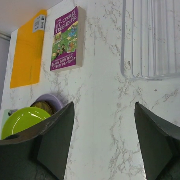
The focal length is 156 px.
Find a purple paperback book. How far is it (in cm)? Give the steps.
Pixel: (65, 39)
Opposite edges: (65, 70), (71, 9)
Apparent span = √((71 − 65)² + (70 − 9)²) = 61 px
Physical span ≈ 20.5 cm
Depth = focal length × physical span ÷ apparent span = 156 × 20.5 ÷ 61 = 52.4 cm
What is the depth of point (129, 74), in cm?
38.1
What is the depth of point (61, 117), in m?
0.105
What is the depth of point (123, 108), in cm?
37.4
